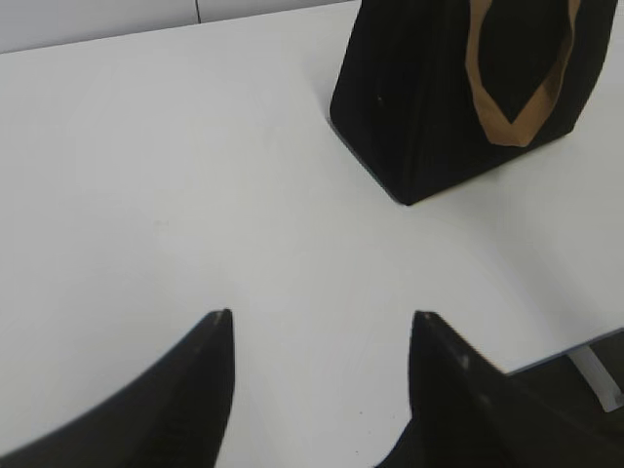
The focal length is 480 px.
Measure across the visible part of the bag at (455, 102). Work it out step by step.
True span ≈ 26.1 cm
Edges: (331, 102), (586, 102)
Span in pixels = 586 - 331 = 255 px
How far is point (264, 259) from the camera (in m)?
0.41
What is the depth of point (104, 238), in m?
0.41
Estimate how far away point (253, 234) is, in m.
0.42
